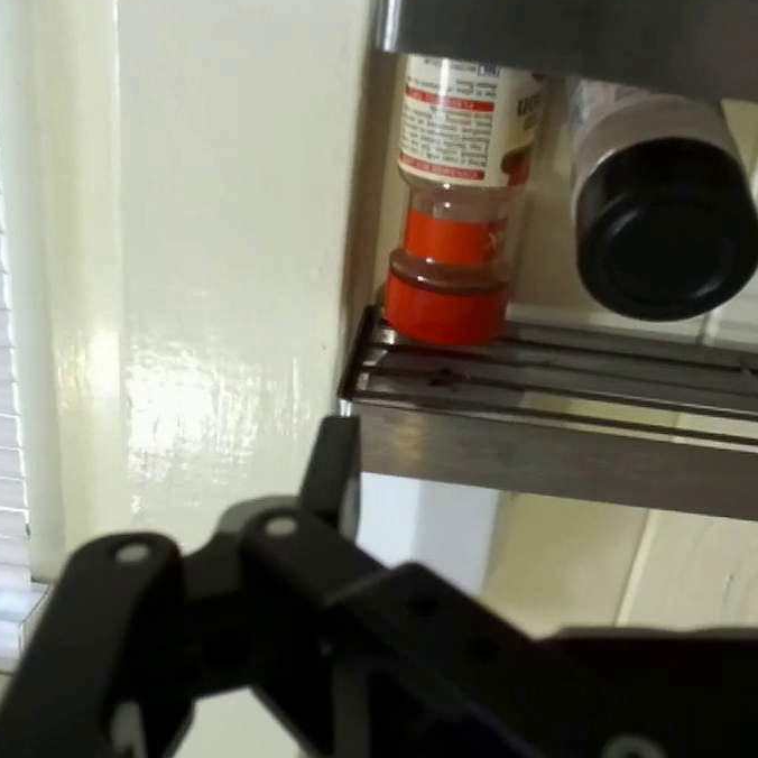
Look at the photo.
- Of the red-capped jar and the black cap at pixel (668, 221), which one is farther from the camera? Reply in plain English.
- The red-capped jar is the more distant one.
- Edge to edge, how wide is the black cap at pixel (668, 221)? (Unit: centimetres) Reply in plain English.
- About 4.1 cm, judging by the image.
- what's the real distance the black cap at pixel (668, 221) to the red-capped jar at pixel (469, 100)
(Unit: centimetres) Reply in plain English.
- It's about 8.4 cm.
